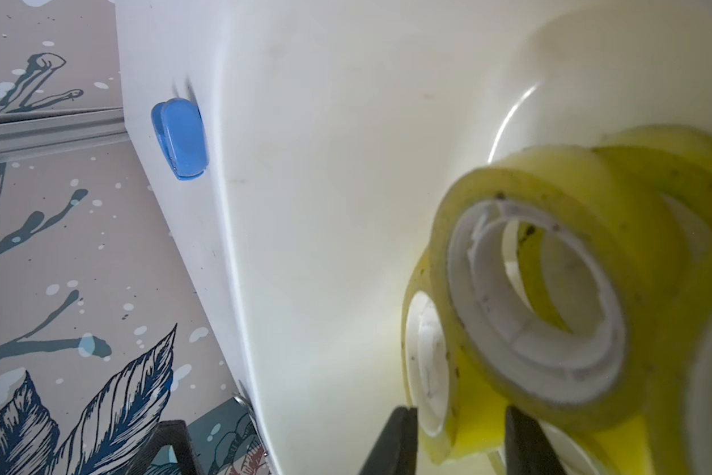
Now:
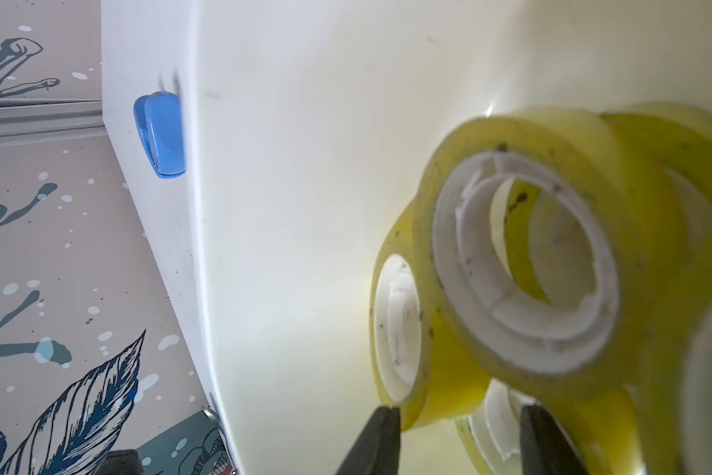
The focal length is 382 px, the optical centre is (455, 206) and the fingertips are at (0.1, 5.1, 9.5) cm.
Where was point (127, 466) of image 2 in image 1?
[177, 434]
